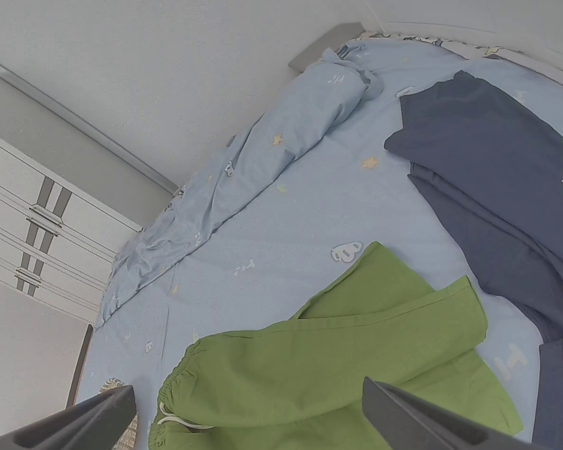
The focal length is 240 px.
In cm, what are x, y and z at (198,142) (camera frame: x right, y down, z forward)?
(-53.8, -57.0, 157.3)

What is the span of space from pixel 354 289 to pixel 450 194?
188mm

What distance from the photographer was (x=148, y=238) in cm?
91.2

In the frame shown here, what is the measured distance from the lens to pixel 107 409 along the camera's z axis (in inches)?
2.02

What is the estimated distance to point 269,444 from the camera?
241mm

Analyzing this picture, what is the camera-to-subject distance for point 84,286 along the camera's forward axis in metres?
1.526

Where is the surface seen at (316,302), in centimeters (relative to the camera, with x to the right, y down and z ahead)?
(5.2, 11.0, 34.3)

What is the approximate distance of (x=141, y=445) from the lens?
355mm

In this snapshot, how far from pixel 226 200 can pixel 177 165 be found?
1176 mm

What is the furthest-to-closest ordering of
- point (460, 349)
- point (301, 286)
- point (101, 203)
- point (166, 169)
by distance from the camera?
point (166, 169), point (101, 203), point (301, 286), point (460, 349)

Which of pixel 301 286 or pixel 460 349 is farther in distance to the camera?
pixel 301 286

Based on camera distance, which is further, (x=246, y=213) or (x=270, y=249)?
(x=246, y=213)

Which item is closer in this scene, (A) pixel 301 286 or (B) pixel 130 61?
(A) pixel 301 286

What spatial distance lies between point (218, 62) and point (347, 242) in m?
1.403

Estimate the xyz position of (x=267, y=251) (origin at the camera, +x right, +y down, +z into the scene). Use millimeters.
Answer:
(-28, 53, 499)

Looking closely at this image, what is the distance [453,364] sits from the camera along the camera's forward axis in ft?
0.650

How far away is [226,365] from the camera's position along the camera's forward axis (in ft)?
1.089

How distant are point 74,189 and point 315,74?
1287mm

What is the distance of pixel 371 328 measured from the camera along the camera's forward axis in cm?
26.7

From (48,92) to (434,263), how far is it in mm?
2067

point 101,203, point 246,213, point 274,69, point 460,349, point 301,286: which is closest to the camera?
point 460,349

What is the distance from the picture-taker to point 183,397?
319mm

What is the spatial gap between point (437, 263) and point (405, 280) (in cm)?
4.8
